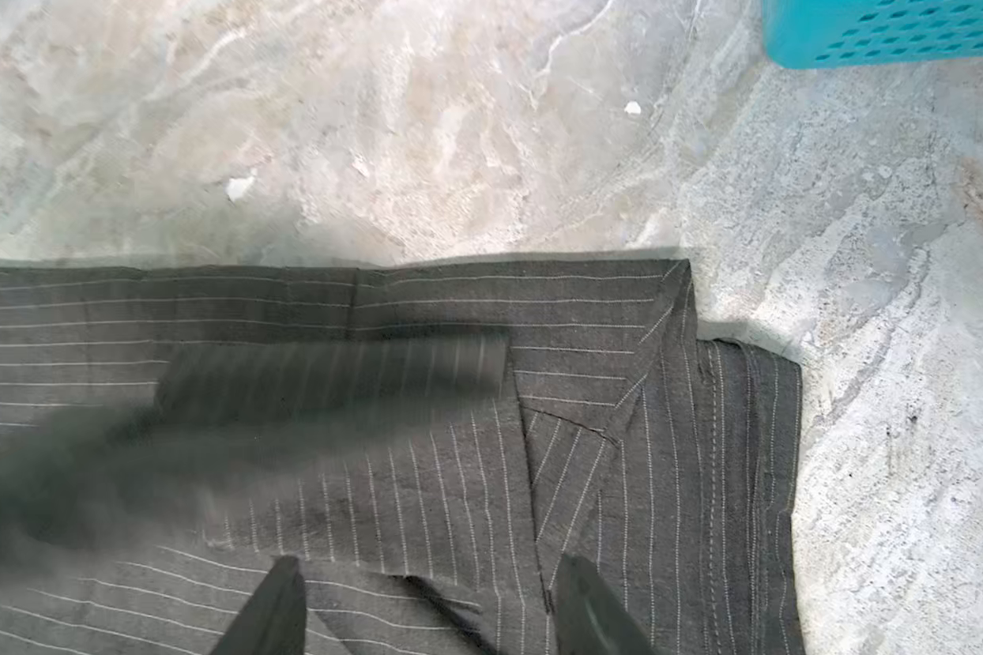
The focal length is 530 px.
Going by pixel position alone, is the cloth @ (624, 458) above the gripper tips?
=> Yes.
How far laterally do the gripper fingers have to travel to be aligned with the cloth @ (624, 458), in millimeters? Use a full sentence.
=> The left/right gap between the gripper fingers and the cloth @ (624, 458) measures 97 millimeters to the right.
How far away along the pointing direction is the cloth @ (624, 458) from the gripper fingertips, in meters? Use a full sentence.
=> The gripper's remaining advance to be level with the cloth @ (624, 458) is 0.129 meters.
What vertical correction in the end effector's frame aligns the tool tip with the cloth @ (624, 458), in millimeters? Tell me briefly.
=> It's 97 millimeters down in the gripper's frame.
